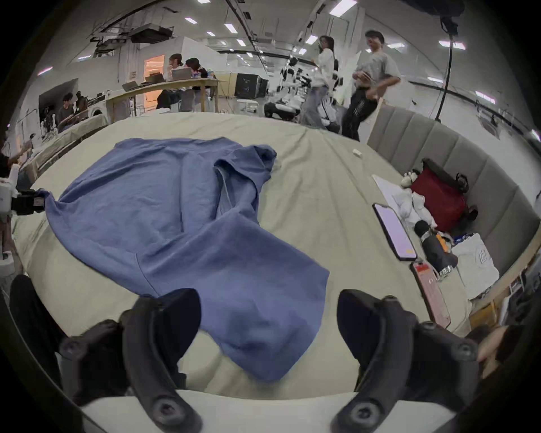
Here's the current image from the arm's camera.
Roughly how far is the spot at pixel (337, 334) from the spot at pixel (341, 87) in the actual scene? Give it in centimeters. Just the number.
339.7
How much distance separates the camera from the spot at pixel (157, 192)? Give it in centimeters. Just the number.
25.0
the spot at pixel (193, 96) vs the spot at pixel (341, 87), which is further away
spot at pixel (341, 87)
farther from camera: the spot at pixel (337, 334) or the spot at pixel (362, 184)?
spot at pixel (362, 184)
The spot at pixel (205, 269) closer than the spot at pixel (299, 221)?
yes
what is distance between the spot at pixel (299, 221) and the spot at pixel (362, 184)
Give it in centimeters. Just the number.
29.0
